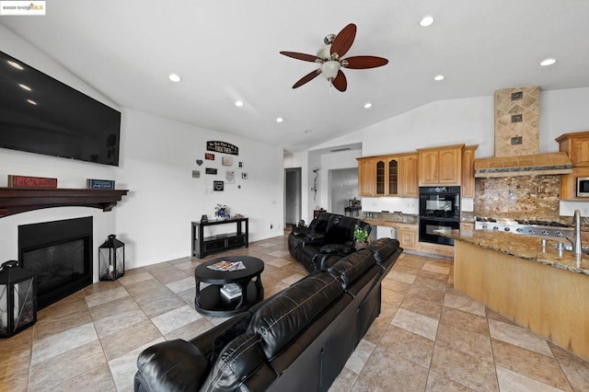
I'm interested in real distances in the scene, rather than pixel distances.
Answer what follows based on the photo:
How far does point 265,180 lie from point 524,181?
230 inches

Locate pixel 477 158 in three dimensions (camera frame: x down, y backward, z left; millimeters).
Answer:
(-778, -4586, -3811)

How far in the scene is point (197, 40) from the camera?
2.43 metres

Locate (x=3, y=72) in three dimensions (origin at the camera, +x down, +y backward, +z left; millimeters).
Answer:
(-1206, -2143, 2839)

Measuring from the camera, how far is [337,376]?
5.61 feet

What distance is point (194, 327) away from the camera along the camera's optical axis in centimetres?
233

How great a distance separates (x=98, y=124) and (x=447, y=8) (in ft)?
15.4

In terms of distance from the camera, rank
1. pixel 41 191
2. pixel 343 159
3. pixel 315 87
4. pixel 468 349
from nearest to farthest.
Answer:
pixel 468 349 < pixel 41 191 < pixel 315 87 < pixel 343 159

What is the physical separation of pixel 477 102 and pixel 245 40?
4.90m

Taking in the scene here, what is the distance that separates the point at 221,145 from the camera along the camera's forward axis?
5391 millimetres

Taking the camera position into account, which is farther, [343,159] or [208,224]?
[343,159]

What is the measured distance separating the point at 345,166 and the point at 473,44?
15.8 feet

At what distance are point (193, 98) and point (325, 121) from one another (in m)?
2.96

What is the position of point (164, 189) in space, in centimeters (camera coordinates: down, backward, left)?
(-14, -443, 262)

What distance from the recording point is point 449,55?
10.4ft

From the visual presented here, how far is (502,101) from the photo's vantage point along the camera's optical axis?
4312mm

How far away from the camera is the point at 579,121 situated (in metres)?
3.99

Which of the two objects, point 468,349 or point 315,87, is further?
point 315,87

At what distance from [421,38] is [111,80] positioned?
4.16 metres

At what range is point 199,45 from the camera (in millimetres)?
2506

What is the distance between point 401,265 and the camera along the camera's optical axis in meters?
4.33

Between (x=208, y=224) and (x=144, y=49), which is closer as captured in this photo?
(x=144, y=49)

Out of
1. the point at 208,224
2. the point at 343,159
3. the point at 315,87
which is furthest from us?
the point at 343,159
